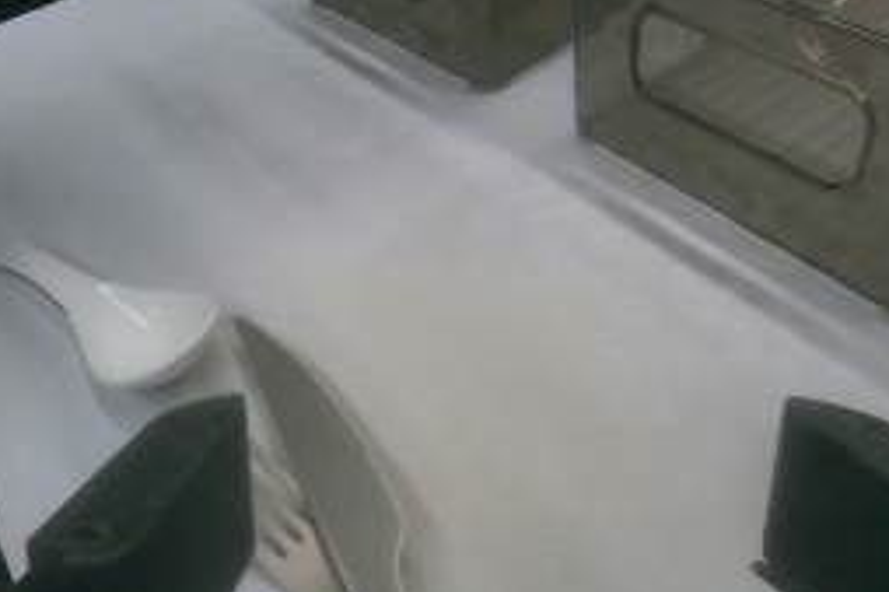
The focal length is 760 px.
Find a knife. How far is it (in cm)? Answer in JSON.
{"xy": [351, 502], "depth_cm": 20.0}
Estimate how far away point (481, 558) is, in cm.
19.6
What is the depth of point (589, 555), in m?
0.193
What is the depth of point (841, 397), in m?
0.210
